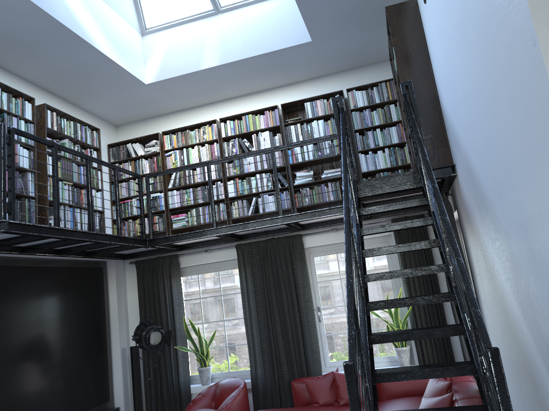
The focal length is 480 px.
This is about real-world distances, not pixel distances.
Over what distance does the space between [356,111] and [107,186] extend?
3701mm

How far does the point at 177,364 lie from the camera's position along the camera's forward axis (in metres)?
6.37

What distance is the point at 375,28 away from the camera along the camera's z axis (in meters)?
5.58

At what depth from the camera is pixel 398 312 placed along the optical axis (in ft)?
18.6

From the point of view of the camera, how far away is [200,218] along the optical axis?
21.3 ft

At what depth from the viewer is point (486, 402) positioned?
2.21 meters

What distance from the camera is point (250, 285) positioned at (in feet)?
20.6

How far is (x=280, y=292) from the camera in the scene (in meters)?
6.17

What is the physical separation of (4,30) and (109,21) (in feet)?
4.01

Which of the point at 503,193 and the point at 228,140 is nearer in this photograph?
the point at 503,193

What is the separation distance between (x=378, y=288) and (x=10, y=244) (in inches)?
166

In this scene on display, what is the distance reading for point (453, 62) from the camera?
10.4 ft

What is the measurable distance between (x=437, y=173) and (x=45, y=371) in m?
4.67

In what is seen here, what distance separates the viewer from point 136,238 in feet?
18.5

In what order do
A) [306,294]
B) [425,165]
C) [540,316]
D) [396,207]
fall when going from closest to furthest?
[540,316] → [425,165] → [396,207] → [306,294]

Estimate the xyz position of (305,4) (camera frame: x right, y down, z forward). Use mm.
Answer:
(324, -1890, 4912)

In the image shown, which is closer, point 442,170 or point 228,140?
point 442,170

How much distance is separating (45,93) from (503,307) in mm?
5590

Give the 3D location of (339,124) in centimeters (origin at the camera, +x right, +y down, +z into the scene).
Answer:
(59, -56, 433)

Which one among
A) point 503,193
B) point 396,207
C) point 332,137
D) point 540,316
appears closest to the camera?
point 540,316

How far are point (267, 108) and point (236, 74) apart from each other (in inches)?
25.1

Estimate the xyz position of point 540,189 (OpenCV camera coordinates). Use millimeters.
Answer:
(1017, 10, 1815)

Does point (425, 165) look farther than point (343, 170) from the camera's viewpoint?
No
